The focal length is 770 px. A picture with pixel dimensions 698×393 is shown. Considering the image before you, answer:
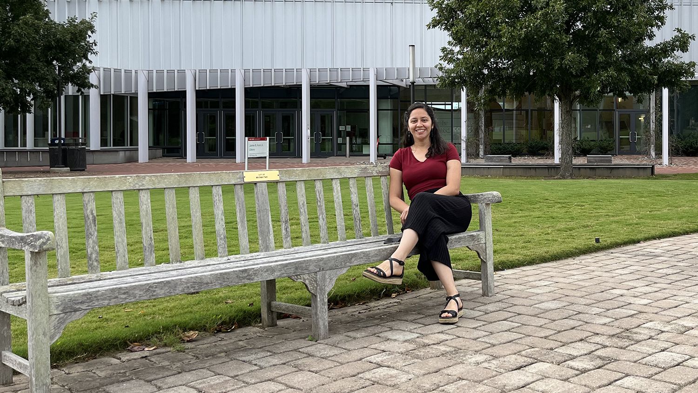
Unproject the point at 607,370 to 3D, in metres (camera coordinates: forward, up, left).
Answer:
(3.72, -0.84, -1.25)

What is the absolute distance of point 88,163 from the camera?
116 feet

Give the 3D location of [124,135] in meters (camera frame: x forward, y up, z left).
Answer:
(40.09, 3.16, 11.68)

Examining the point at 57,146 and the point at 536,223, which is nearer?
the point at 536,223

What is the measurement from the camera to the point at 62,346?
4.14 m

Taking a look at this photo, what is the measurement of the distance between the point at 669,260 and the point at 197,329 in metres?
4.59

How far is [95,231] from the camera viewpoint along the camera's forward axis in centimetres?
415

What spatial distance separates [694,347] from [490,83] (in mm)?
19524

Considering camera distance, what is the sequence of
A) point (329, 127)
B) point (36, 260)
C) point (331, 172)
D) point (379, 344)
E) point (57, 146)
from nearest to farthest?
point (36, 260) → point (379, 344) → point (331, 172) → point (57, 146) → point (329, 127)

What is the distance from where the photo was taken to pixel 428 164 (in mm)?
5438

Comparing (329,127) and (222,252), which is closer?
(222,252)

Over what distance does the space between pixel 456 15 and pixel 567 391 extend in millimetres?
20681

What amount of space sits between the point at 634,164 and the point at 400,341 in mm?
20463

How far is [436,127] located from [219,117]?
3832 centimetres

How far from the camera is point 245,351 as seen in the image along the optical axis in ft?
13.8

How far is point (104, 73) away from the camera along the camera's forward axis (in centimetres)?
3747

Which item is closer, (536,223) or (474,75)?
(536,223)

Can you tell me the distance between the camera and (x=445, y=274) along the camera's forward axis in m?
5.00

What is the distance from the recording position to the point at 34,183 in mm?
3926

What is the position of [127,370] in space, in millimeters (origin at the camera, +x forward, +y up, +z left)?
(3863, -871, 1112)

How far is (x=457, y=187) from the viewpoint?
5352mm

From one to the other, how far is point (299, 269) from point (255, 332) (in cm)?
61

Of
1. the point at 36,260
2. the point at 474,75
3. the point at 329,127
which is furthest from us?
the point at 329,127
